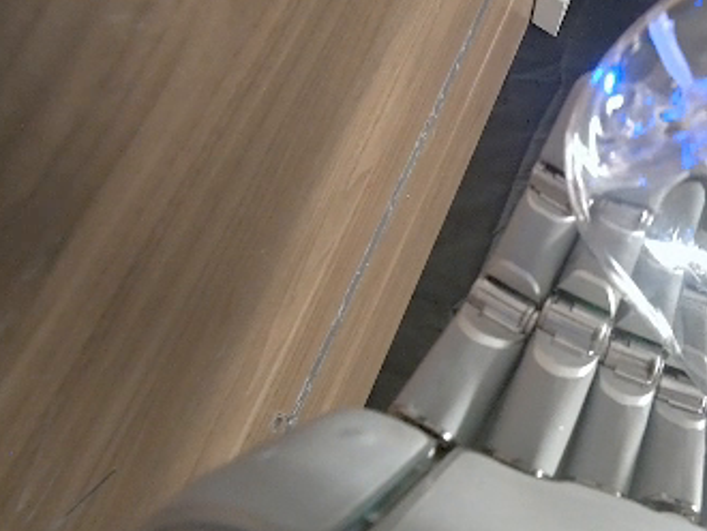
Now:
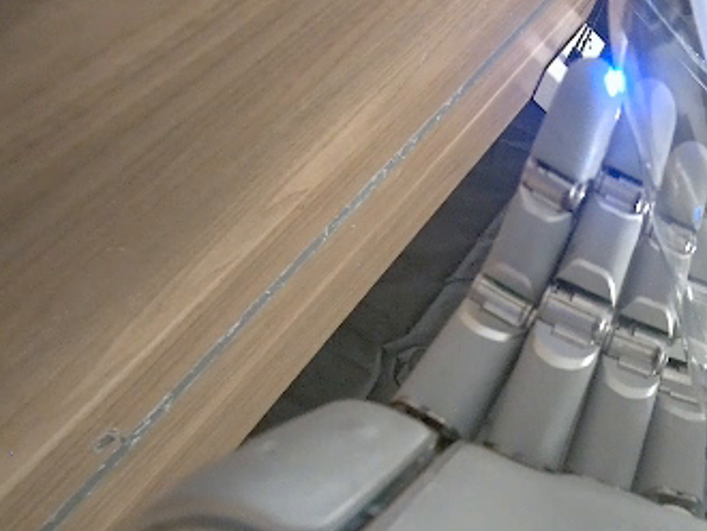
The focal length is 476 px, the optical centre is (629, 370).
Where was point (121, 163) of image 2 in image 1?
[250, 174]
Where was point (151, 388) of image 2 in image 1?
[297, 372]
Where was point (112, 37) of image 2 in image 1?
[228, 60]
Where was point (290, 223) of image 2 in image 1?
[364, 203]
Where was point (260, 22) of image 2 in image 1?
[317, 11]
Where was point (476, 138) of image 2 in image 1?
[490, 78]
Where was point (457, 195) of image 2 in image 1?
[484, 144]
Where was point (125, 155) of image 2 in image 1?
[251, 165]
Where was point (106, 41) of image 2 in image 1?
[225, 65]
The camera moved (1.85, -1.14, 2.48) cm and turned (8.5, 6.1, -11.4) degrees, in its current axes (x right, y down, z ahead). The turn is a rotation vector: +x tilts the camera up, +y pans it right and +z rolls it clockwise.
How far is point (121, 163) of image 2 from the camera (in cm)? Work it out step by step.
Match in image 1: (250, 174)
Lens distortion: small, but non-square pixels can throw off triangulation
Depth ≈ 18.0 cm
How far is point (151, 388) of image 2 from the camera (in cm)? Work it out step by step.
Match in image 1: (297, 372)
Lens distortion: small
Corrected for the turn = (297, 372) rotated by (-8.5, -6.1, 11.4) degrees = (215, 369)
Shift in x = 215 - 151 = 64 px
Pixels from centre = 215 - 629 = -414 px
Depth = (focal length * move right - pixels from centre * move ahead) / shift = (476 * 1.85 - (-414) * 2.48) / 64 = (880.6 - (-1026.72)) / 64 = 1907.32 / 64 = 29.8 cm
